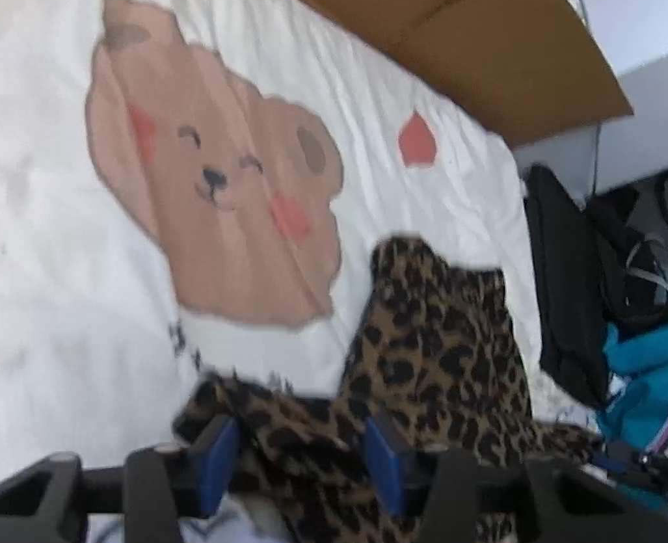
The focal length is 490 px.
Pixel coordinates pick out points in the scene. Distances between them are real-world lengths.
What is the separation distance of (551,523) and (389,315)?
9.42 inches

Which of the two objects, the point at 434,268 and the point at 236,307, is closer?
the point at 236,307

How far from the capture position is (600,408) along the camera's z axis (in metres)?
0.612

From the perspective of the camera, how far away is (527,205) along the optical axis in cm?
58.7

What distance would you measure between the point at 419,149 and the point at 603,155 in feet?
1.215

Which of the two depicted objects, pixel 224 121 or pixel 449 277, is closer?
pixel 224 121

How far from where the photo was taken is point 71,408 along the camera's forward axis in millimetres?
166

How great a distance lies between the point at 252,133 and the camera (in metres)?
0.296

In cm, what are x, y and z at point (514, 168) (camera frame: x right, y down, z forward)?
(22.5, -13.1, 56.0)

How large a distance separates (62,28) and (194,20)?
104 millimetres

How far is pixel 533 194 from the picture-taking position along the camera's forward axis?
612mm

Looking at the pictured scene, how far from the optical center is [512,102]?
532mm

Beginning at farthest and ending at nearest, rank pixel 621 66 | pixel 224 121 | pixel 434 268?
pixel 621 66
pixel 434 268
pixel 224 121

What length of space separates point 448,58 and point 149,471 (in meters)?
0.527

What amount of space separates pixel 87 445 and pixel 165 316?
6.7 cm

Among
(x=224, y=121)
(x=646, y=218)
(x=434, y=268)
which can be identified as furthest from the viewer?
(x=646, y=218)

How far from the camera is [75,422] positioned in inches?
6.51

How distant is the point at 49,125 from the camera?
193mm

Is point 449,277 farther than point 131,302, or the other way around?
point 449,277

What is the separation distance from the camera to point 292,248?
291 mm

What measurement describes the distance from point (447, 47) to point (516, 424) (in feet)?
1.285

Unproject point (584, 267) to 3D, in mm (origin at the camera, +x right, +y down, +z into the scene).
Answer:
(377, -13, 652)

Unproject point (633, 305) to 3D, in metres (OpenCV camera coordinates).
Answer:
(0.503, 0.045, 0.688)
